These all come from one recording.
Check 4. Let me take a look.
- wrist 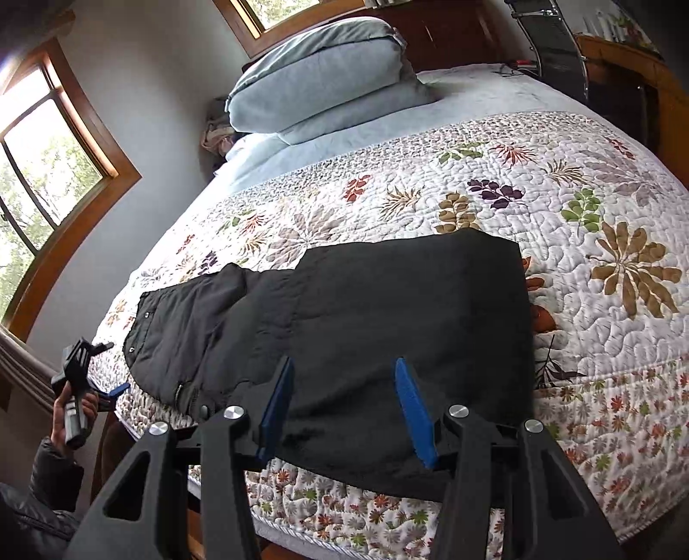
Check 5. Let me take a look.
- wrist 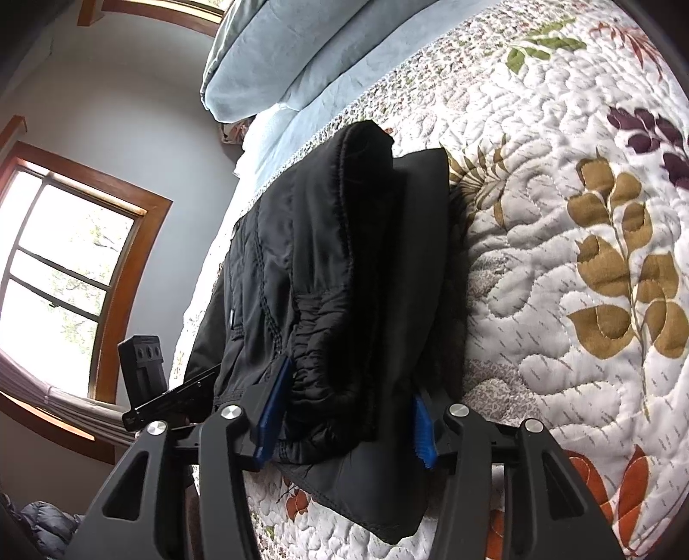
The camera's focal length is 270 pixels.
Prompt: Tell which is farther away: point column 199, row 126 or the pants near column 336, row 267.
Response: Point column 199, row 126.

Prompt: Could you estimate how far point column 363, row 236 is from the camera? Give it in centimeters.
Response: Approximately 11.6 cm.

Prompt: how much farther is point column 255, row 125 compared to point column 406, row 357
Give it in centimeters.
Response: Approximately 89.1 cm.

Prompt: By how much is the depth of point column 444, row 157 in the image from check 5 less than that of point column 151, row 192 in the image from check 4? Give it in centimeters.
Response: 121.8 cm.

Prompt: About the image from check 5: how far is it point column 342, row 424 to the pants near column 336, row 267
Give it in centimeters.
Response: Approximately 6.6 cm.

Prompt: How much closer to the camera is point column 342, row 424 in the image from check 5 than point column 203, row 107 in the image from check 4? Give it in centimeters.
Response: 158.9 cm.

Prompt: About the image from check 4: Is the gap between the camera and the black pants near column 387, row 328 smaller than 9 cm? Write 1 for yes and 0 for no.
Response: 0

